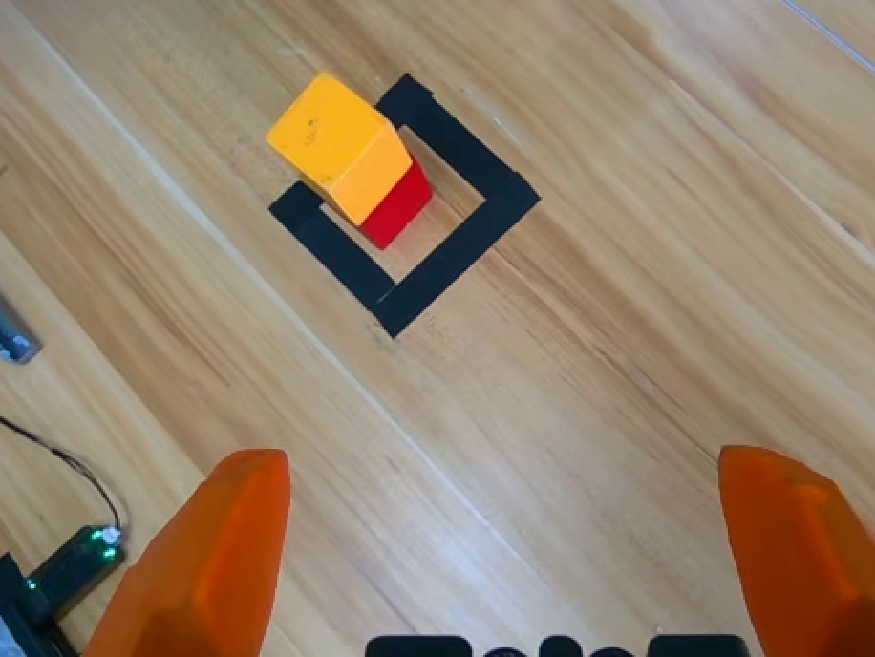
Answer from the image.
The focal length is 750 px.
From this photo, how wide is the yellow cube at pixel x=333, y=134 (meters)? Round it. 0.05 m wide.
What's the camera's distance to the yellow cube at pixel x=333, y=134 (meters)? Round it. About 0.31 m.
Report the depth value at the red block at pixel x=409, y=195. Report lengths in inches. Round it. 14 in from the camera.
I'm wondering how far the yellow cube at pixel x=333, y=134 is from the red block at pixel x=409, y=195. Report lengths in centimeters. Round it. Estimated: 6 cm.
